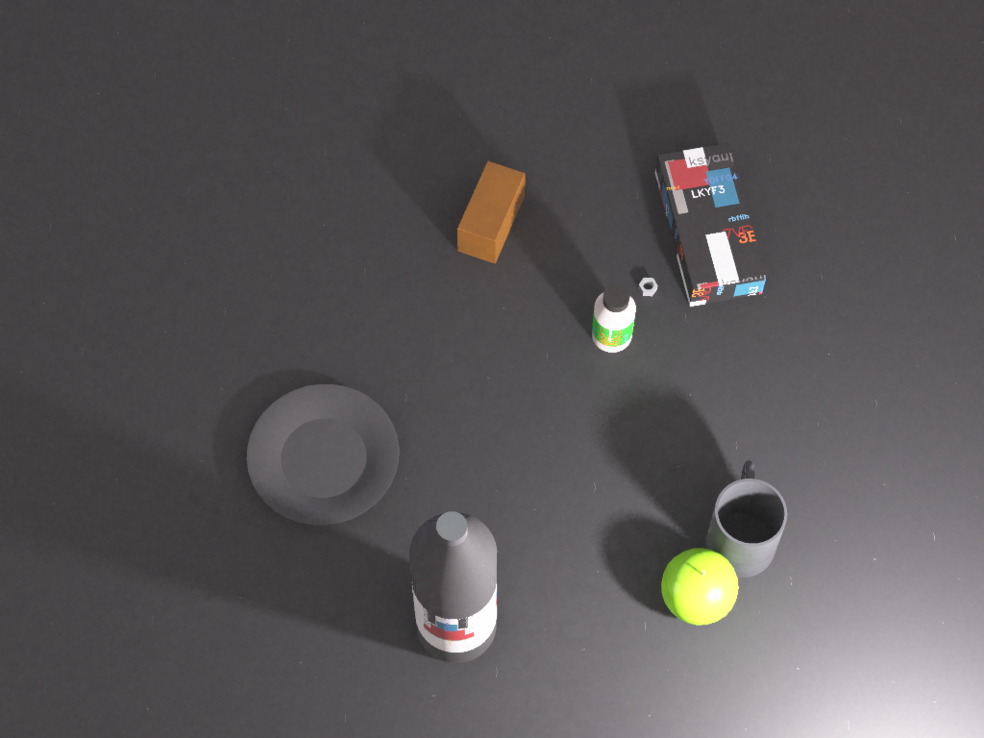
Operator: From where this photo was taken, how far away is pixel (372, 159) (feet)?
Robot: about 8.3ft
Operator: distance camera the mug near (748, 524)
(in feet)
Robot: about 7.6ft
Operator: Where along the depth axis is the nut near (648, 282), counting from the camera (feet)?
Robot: about 8.0ft
